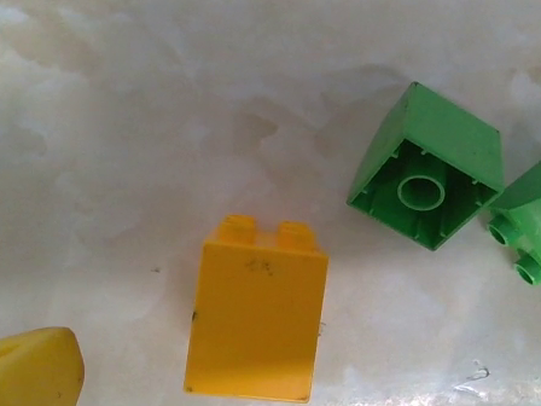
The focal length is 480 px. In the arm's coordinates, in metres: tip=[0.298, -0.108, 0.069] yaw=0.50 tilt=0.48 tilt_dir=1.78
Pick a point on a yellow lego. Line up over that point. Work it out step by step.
Yellow lego: at (255, 307)
Spot straight below the gripper: (301, 320)
Error right in the image ≈ -0.011 m
Error up in the image ≈ 0.004 m
Image right, in the arm's axes = (cos(yaw), sin(yaw)) = (cos(0.50), sin(0.50)) = (0.878, 0.479)
Image up, in the arm's axes = (-sin(yaw), cos(yaw)) = (-0.479, 0.878)
Move = error right × image right + error up × image up = -0.011 × (0.878, 0.479) + 0.004 × (-0.479, 0.878) = (-0.012, -0.002) m
Goal = tip + move = (0.298, -0.108) + (-0.012, -0.002) = (0.286, -0.110) m
Length of the move = √((-0.012)² + (-0.002)²) = 0.012 m
Already lined up (within 0.02 m)? 0.012 < 0.02, so yes
